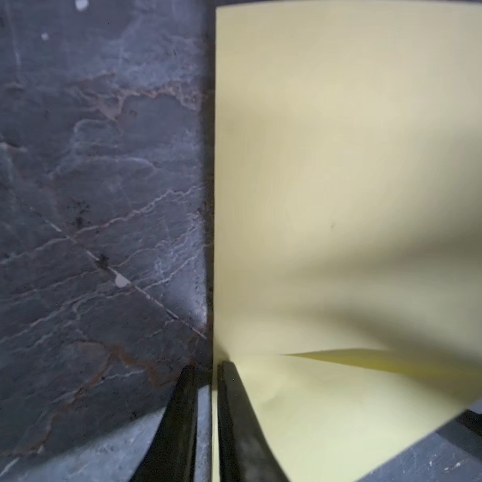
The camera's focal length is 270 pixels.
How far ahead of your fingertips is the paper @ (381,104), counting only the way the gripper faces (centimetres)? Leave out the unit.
3.1
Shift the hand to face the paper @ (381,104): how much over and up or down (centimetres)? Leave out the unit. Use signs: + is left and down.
[-5.7, -8.2]
